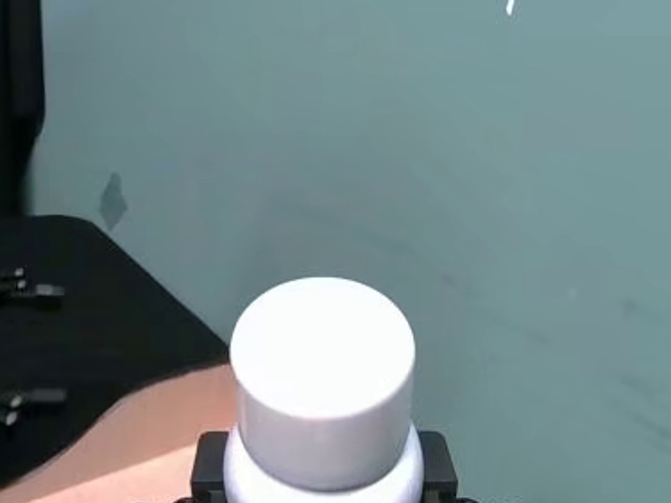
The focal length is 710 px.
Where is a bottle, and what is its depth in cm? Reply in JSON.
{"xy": [322, 473], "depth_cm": 12.7}
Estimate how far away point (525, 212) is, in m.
0.430
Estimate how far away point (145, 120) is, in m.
0.777
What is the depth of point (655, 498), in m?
0.388
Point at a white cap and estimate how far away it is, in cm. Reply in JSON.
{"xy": [322, 405], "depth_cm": 12.0}
